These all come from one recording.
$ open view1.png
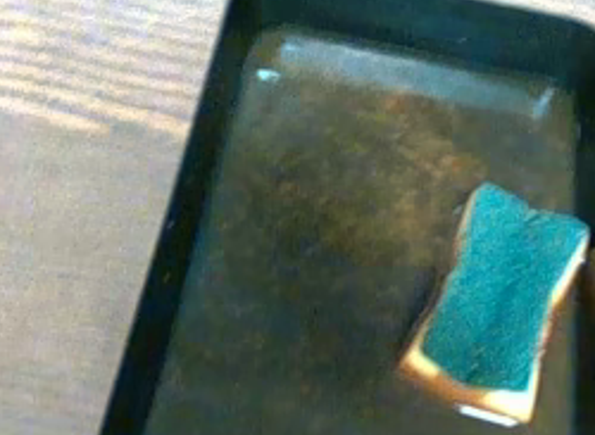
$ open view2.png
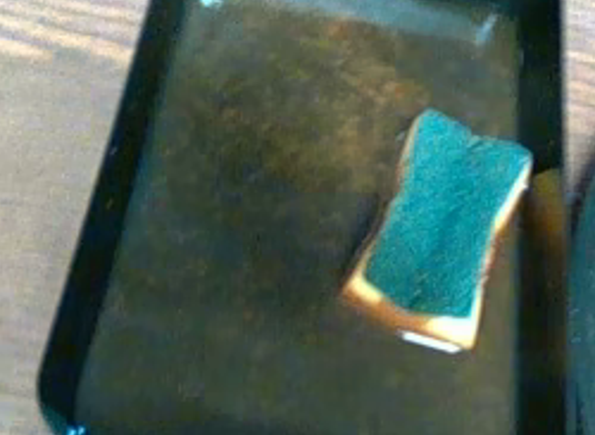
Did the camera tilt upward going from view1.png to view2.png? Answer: No.
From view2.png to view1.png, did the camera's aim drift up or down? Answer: Up.
